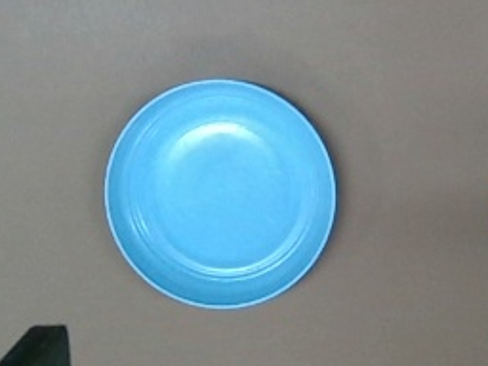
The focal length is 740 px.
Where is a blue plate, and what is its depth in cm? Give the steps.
Location: (220, 183)
Endpoints: (105, 194), (334, 194)
Apparent size = 334 - 105 = 229 px
Real size ≈ 19.8 cm
Depth = focal length * real size / apparent size = 740 * 19.8 / 229 = 64.0 cm
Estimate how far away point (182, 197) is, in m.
0.654
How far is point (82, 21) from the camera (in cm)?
65.2
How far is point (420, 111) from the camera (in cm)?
64.9
